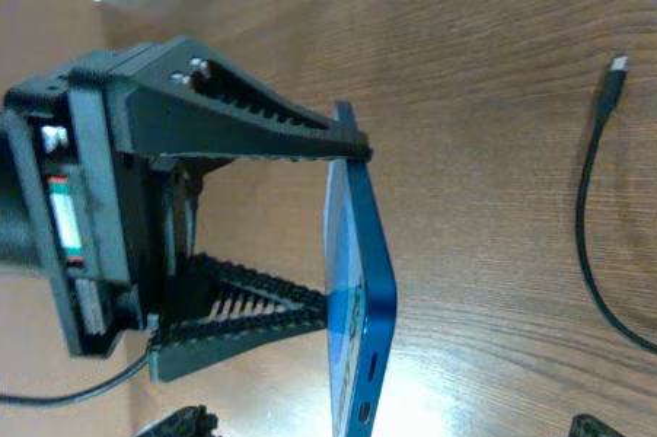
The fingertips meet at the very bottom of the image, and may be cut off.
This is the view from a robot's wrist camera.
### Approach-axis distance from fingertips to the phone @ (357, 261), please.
Approx. 38mm

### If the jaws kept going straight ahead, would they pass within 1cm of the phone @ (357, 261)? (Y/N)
N

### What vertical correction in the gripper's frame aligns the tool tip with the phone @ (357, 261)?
Up: 21mm

